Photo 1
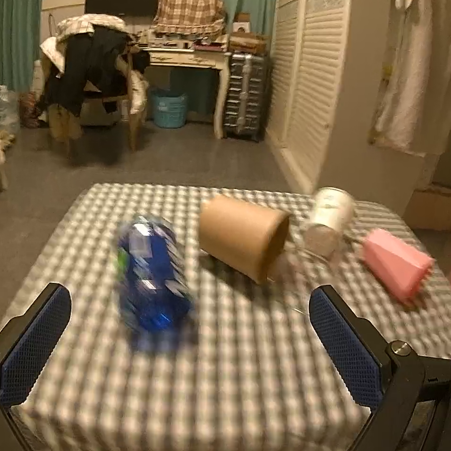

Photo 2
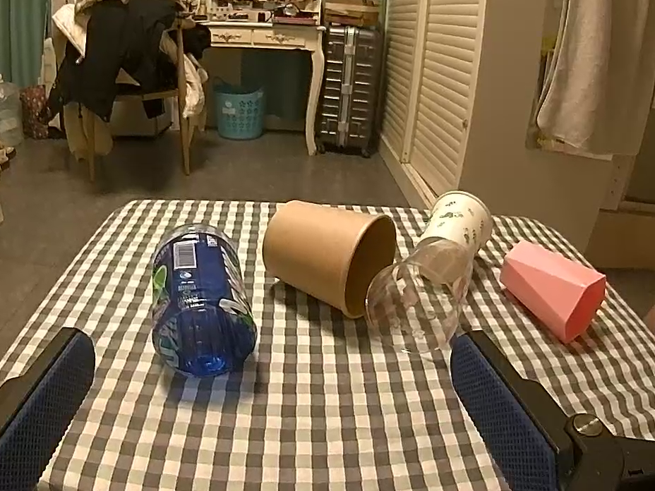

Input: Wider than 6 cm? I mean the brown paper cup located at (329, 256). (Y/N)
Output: Y
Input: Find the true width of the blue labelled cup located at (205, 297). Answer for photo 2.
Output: roughly 6.6 cm
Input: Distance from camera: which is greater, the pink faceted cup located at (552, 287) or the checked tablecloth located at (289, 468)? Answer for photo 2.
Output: The pink faceted cup is further away.
